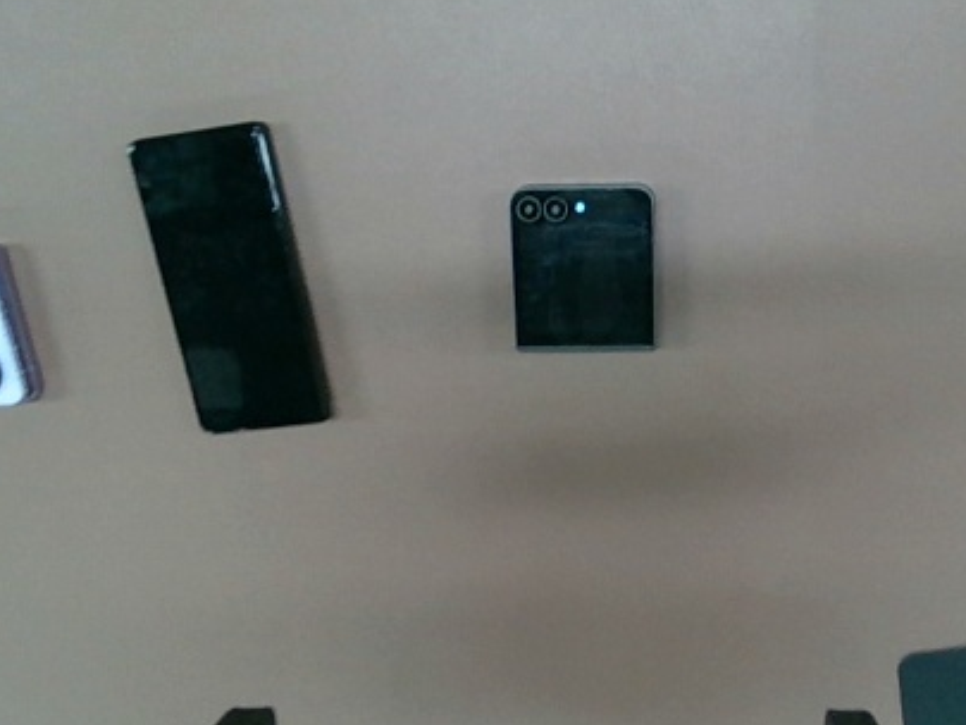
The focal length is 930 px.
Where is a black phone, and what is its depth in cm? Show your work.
Position in the image: (208, 182)
Opposite edges: (196, 133), (269, 424)
Apparent size = √((269 - 196)² + (424 - 133)²) = 300 px
True size ≈ 15.3 cm
Depth = focal length · true size / apparent size = 930 · 15.3 / 300 = 47.4 cm
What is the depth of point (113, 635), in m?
0.549
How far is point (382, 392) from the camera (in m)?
0.496
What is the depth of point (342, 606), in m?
0.536
